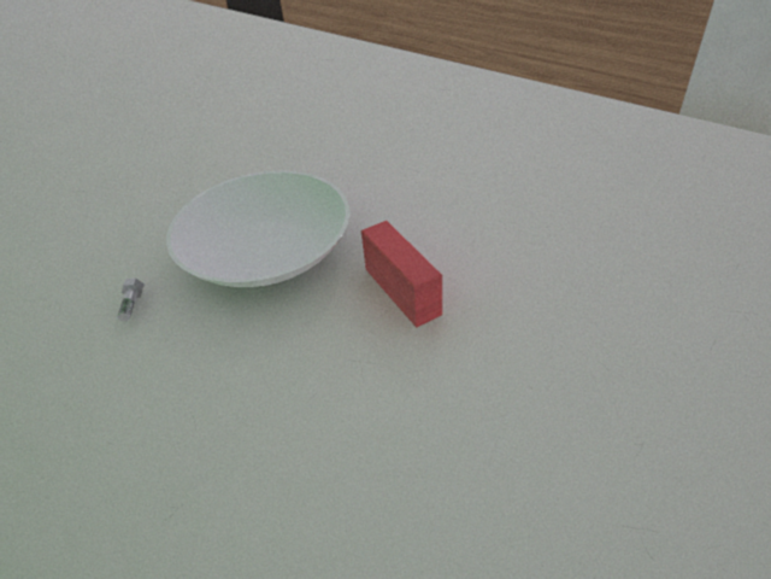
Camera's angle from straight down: 47 deg
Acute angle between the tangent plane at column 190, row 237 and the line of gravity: 43 deg
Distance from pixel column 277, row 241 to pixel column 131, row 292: 10.5 cm
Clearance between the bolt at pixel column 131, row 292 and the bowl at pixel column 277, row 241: 3.1 cm
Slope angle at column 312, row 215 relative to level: 33 deg
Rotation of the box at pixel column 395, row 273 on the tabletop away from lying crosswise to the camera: 60 deg
